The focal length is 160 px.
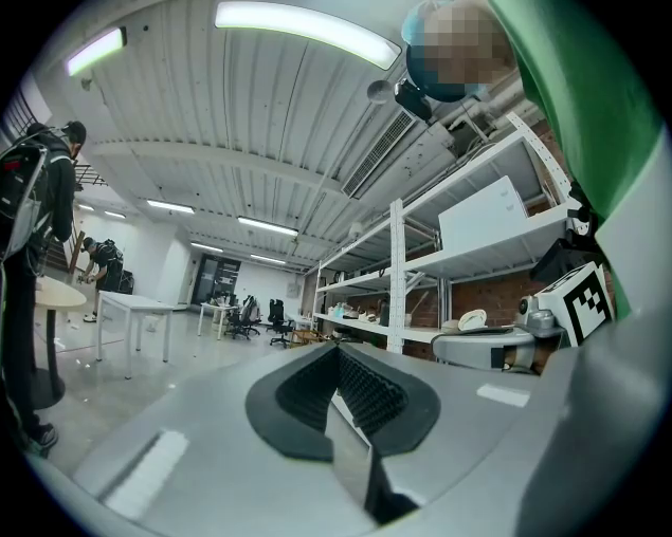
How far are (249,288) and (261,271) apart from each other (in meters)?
0.742

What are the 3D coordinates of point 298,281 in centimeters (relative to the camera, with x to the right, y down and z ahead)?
(-139.3, 50.0, 589.7)

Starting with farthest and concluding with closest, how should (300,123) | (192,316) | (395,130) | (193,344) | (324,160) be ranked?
(192,316) > (193,344) > (324,160) > (300,123) > (395,130)

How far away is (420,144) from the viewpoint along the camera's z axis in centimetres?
111.4

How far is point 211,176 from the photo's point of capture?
2.013 m

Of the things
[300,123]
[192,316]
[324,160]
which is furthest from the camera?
[192,316]

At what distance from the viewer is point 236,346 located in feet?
9.566

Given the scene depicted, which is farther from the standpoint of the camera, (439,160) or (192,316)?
(192,316)

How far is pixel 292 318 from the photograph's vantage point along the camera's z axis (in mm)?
4092

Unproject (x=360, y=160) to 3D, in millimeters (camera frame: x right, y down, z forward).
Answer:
(313, -1379, 1784)

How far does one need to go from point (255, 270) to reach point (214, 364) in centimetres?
387.6

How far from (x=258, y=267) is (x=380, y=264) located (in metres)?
4.570

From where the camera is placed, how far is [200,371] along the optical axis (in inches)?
57.97

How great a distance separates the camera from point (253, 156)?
1687 millimetres

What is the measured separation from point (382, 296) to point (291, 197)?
7.256 ft

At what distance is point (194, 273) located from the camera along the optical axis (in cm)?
475.2

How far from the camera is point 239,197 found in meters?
2.584

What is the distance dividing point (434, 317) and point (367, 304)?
1086mm

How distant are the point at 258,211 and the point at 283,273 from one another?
9.521 feet

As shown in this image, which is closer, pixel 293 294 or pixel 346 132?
pixel 346 132

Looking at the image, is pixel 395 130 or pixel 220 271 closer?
pixel 395 130

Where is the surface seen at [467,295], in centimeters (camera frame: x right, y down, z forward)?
(105.0, 21.9, 106.7)

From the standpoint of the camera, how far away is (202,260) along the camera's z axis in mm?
4910
